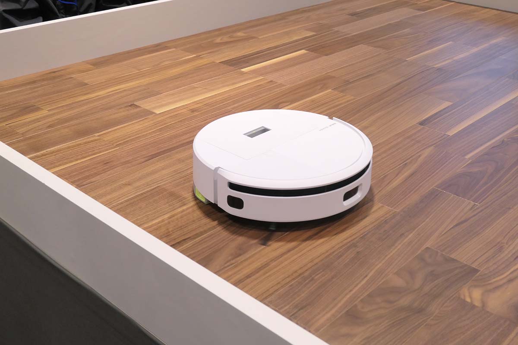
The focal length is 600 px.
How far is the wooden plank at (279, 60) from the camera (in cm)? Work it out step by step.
Edge pixels: (242, 71), (307, 51)
Real size ≈ 22.1 cm
Apparent size = √((307 − 242)² + (71 − 51)²) = 68 px
Depth = focal length × real size / apparent size = 600 × 22.1 / 68 = 195.0 cm
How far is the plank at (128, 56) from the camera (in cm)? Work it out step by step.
Edge pixels: (90, 64), (167, 45)
Real size ≈ 26.3 cm
Apparent size = √((167 − 90)² + (64 − 45)²) = 79 px
Depth = focal length × real size / apparent size = 600 × 26.3 / 79 = 199.7 cm
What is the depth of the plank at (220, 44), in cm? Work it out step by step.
Edge pixels: (178, 48), (262, 49)
Real size ≈ 29.8 cm
Apparent size = √((262 − 178)² + (49 − 48)²) = 84 px
Depth = focal length × real size / apparent size = 600 × 29.8 / 84 = 212.9 cm
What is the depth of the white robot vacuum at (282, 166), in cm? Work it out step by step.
Edge pixels: (193, 166), (372, 166)
Real size ≈ 36.4 cm
Apparent size = 372 − 193 = 179 px
Depth = focal length × real size / apparent size = 600 × 36.4 / 179 = 122.0 cm
